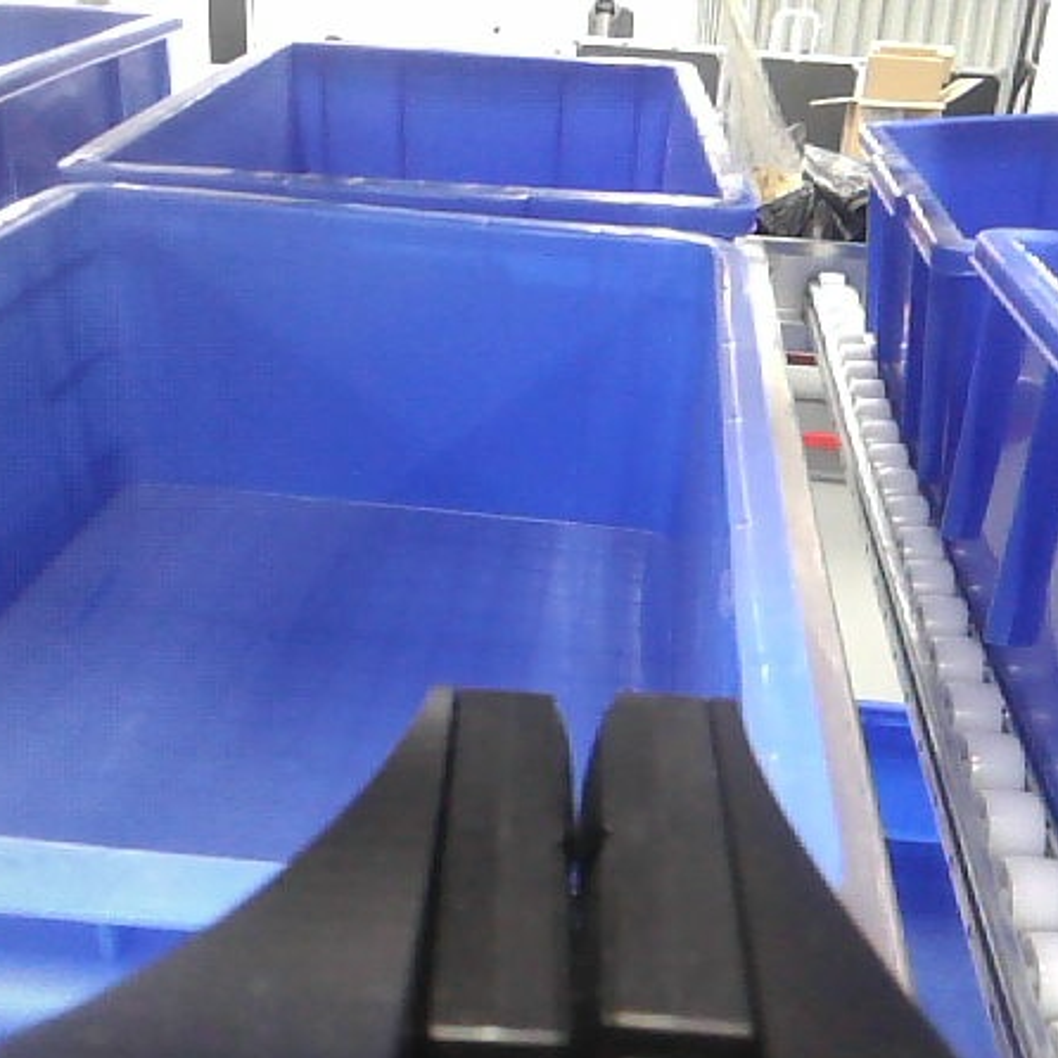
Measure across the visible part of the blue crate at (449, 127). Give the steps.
Real size ≈ 34.3 cm
Edge pixels: (165, 103), (725, 152)
Apparent size = √((725 − 165)² + (152 − 103)²) = 562 px
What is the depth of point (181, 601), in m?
0.546
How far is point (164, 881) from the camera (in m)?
0.193
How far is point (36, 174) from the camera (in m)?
0.832
